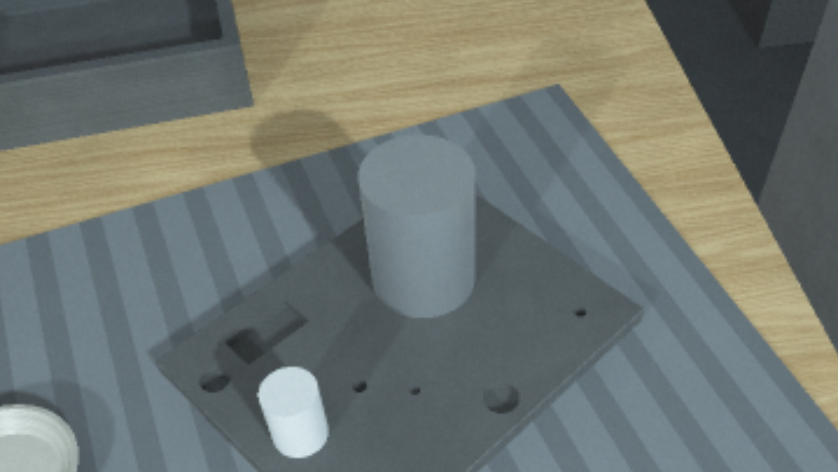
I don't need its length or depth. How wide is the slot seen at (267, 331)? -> 18 millimeters
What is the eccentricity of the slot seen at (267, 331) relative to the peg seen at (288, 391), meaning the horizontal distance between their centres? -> 58 millimeters
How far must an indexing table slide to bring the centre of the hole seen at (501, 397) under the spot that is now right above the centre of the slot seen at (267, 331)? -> 112 millimeters
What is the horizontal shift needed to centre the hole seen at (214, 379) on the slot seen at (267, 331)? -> 33 millimeters
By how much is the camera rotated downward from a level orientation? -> 47°
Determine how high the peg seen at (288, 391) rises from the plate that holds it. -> 32 millimeters
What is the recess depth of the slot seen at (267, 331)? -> 6 millimeters
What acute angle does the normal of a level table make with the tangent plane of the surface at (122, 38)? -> 90°
